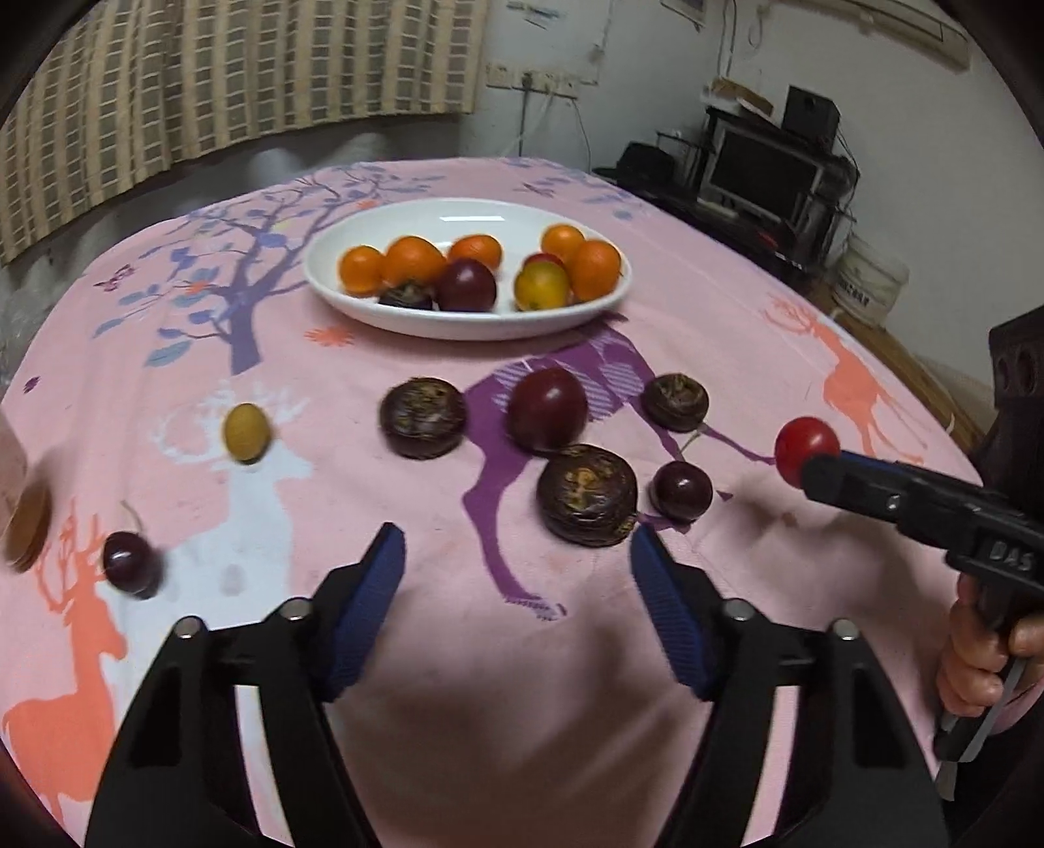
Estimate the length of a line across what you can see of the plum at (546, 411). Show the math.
True size ≈ 4.2 cm
Edge pixels: (508, 437), (583, 387)
Size in pixels = √((583 - 508)² + (437 - 387)²) = 90 px
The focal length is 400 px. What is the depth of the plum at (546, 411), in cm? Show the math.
Distance from the camera = focal length · true size / size in pixels = 400 · 4.2 / 90 = 18.7 cm
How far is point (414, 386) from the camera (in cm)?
18.5
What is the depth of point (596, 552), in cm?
15.9
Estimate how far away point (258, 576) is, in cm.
12.9
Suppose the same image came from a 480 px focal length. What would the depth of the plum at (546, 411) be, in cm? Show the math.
Distance from the camera = focal length · true size / size in pixels = 480 · 4.2 / 90 = 22.4 cm
